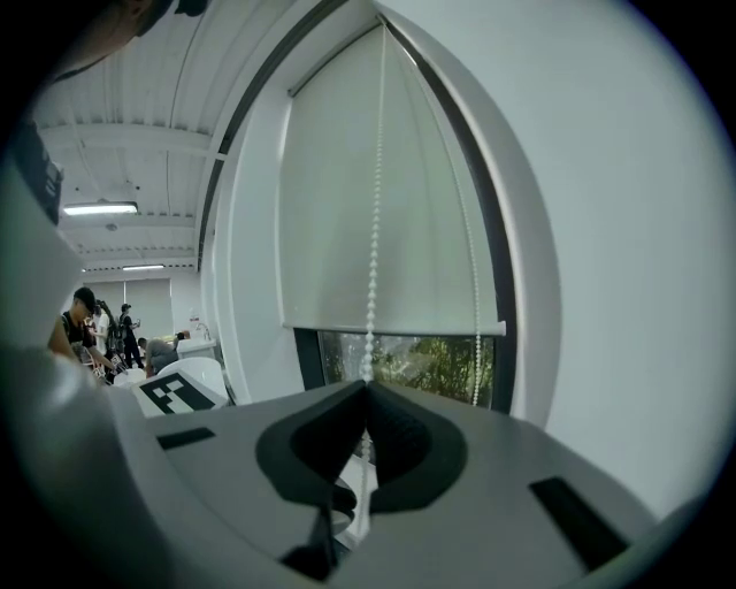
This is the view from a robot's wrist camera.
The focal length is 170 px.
What's the distance to the spot at pixel 220,384 from the camera position?
a: 677 mm b: 1090 mm
Answer: b
How far away does the spot at pixel 247,154 sit from the point where this was shot?
a: 556 mm b: 1218 mm c: 2667 mm d: 5841 mm
Answer: a
So how far is the spot at pixel 223,193 from the spot at pixel 320,362?
a: 1671 mm b: 2378 mm
Answer: a
From the spot at pixel 247,154, how far is the spot at pixel 269,311?
a: 1785 mm b: 727 mm c: 464 mm d: 1139 mm
Answer: b
